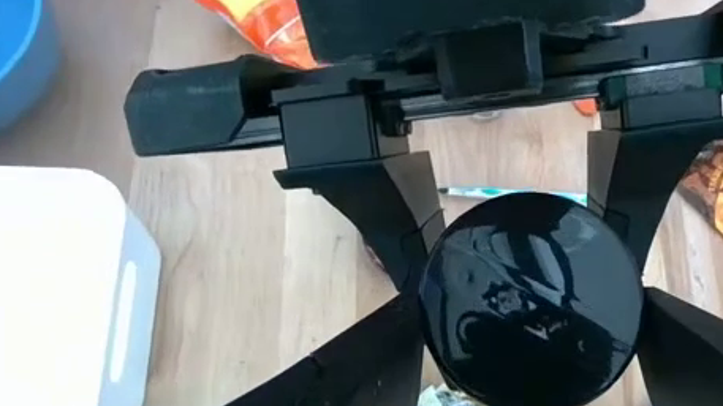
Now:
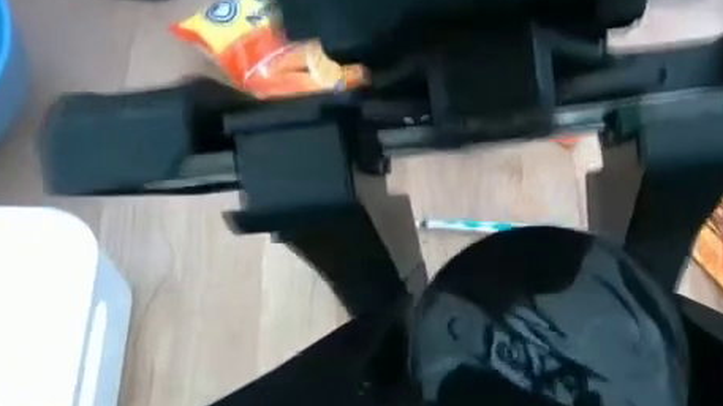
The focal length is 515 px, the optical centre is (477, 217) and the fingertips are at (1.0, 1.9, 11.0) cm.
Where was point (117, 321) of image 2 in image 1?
[146, 283]
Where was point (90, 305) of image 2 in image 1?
[119, 266]
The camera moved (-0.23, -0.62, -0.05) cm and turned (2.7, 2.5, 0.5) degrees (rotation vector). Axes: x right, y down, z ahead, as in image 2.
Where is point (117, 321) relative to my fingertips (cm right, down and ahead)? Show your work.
In image 1: (146, 283)
Lens distortion: small
Without the rotation = (146, 283) rotated by (-2.7, -2.5, -0.5) degrees = (111, 313)
Shift in y = 313 - 321 = -8 px, too small to triangulate
Depth by eye ≈ 27.3 cm
Right of the camera ≈ -19.3 cm
Down from the camera ≈ 5.6 cm
From the fingertips = (right, down, depth) - fingertips = (-19.3, 5.6, 27.3) - (1.0, 1.9, 11.0) = (-20.3, 3.7, 16.3) cm
Between the fingers? no
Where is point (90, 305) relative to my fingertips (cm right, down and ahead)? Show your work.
In image 1: (119, 266)
Lens distortion: small, but the shift is too small to rely on once the turn is undone
Depth by eye ≈ 23.0 cm
Right of the camera ≈ -17.5 cm
Down from the camera ≈ 4.0 cm
From the fingertips = (right, down, depth) - fingertips = (-17.5, 4.0, 23.0) - (1.0, 1.9, 11.0) = (-18.5, 2.1, 12.0) cm
Between the fingers? no
